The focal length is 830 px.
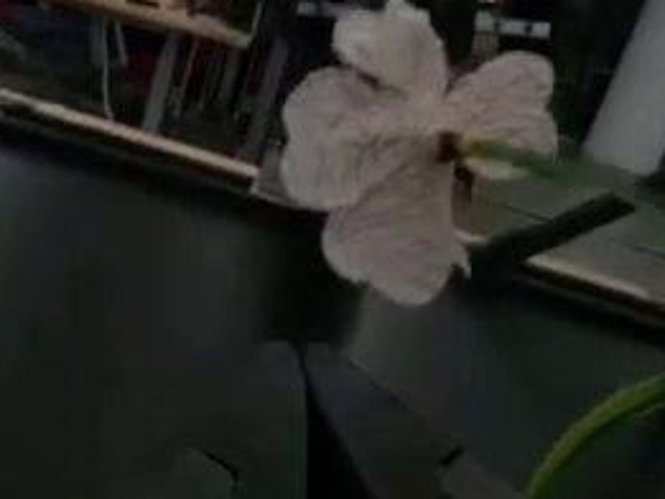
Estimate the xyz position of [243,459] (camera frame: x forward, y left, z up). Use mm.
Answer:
(73, 8, -19)

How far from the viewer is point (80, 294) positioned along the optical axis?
0.514 metres

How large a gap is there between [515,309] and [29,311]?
0.441 metres

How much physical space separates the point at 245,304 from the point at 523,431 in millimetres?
200

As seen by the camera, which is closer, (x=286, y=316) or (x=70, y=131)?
(x=286, y=316)

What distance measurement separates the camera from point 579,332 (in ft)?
2.453

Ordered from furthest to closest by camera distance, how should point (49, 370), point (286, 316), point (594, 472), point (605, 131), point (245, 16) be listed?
point (605, 131) > point (245, 16) > point (286, 316) > point (594, 472) > point (49, 370)

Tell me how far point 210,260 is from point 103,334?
0.165 meters

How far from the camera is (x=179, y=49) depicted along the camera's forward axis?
3.109 metres

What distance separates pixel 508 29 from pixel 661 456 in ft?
0.989

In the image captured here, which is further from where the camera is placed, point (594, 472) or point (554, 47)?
point (554, 47)

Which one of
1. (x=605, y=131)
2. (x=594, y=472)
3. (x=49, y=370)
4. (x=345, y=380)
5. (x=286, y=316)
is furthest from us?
(x=605, y=131)

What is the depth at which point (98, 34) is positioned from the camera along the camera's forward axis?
3.455 meters

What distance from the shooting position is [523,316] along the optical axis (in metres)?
0.737

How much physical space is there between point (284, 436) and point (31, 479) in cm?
30.5

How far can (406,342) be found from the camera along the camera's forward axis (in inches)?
23.79

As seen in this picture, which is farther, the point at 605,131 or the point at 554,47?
the point at 605,131

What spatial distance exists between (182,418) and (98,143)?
16.93 inches

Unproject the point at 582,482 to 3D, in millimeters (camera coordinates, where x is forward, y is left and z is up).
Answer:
(500, -143, -136)

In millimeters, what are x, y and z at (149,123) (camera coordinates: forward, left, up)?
(3231, 739, 503)

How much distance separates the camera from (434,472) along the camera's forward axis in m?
0.072

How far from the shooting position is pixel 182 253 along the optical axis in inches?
24.80

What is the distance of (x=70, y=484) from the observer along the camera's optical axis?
0.348 m
